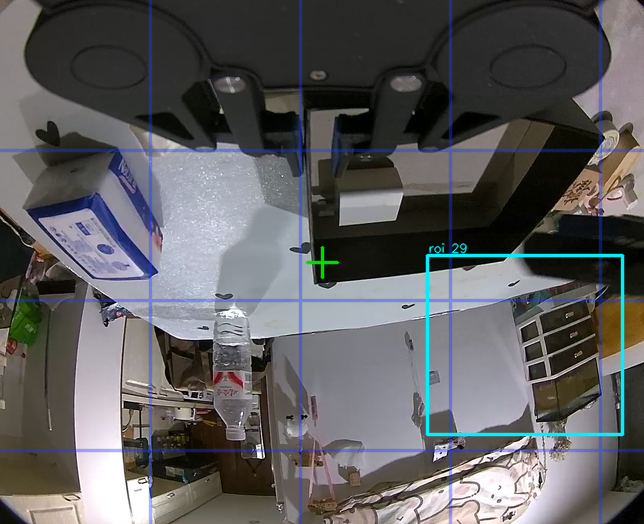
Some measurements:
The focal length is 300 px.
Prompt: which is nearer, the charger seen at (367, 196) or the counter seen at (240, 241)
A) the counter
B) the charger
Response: B) the charger

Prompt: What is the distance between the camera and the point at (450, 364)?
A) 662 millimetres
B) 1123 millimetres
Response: B) 1123 millimetres

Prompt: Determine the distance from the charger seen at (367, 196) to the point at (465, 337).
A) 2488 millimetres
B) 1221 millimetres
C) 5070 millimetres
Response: B) 1221 millimetres

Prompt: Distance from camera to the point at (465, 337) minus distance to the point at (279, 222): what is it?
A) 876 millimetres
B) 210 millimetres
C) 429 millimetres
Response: A) 876 millimetres

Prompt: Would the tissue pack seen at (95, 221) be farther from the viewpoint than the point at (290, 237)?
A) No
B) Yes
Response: A) No

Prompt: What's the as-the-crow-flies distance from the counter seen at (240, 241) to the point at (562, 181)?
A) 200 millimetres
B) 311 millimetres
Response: B) 311 millimetres

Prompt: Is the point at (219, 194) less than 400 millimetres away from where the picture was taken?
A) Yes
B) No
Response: A) Yes

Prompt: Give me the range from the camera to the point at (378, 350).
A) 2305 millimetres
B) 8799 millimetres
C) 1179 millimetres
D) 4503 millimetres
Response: C) 1179 millimetres

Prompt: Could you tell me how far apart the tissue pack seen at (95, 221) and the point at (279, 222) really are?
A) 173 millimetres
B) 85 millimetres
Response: A) 173 millimetres

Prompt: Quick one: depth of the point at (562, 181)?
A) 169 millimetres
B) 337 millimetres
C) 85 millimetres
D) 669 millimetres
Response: A) 169 millimetres

